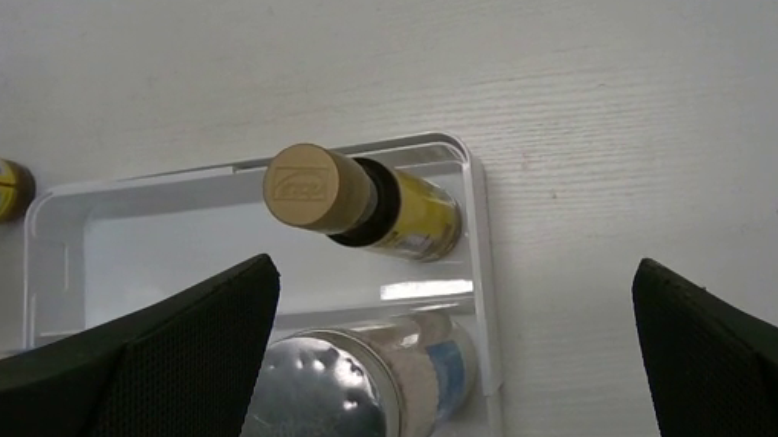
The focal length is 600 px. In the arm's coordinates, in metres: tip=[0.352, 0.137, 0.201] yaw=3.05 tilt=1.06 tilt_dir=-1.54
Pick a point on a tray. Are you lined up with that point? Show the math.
Tray: at (103, 262)
Spot straight below the gripper: (541, 290)
Error right in the image ≈ -0.279 m
Error up in the image ≈ 0.018 m
Image right, in the arm's axes = (cos(yaw), sin(yaw)) = (cos(3.05), sin(3.05)) = (-0.996, 0.091)
Image up, in the arm's axes = (-sin(yaw), cos(yaw)) = (-0.091, -0.996)
Move = error right × image right + error up × image up = -0.279 × (-0.996, 0.091) + 0.018 × (-0.091, -0.996) = (0.276, -0.043) m
Target = tip + move = (0.352, 0.137) + (0.276, -0.043) = (0.628, 0.094) m
Length of the move = √(0.276² + (-0.043)²) = 0.279 m
Lined up (within 0.02 m)? 0.279 ≥ 0.02, so no
